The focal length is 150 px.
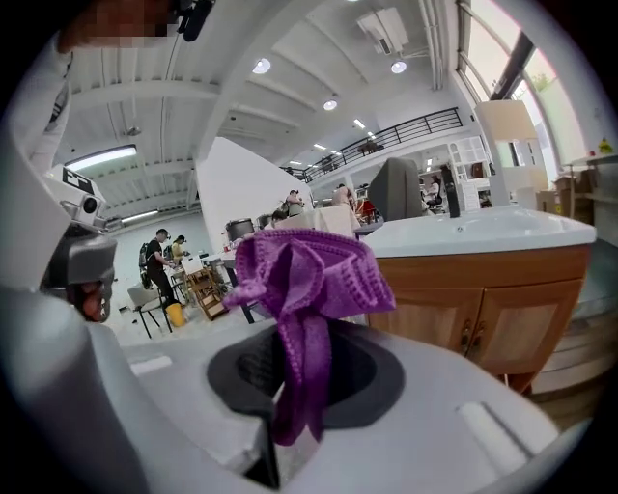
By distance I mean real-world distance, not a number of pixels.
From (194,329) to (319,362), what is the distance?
2350 mm

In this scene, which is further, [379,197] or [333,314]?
[379,197]

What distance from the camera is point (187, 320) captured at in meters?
1.748

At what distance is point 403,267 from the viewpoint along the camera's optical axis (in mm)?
302

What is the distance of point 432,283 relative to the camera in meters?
0.262

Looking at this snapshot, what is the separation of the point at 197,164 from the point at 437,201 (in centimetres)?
613.4

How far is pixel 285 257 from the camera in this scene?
92 millimetres

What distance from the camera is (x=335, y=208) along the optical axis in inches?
56.58

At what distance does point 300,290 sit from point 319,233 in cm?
3.9

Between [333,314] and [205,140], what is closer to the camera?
[333,314]

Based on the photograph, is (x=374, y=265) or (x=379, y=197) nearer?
(x=374, y=265)

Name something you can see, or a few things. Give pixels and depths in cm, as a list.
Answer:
- purple cloth (306, 274): 9.2 cm

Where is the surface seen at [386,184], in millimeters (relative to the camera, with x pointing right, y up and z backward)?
(441, 350, -754)

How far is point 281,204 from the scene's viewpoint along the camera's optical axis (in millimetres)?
4572

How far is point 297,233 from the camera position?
3.74 inches

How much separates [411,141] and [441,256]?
683.4cm

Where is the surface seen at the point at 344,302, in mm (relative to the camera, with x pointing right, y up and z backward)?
(22, -38, -91)

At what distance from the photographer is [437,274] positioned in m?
0.251
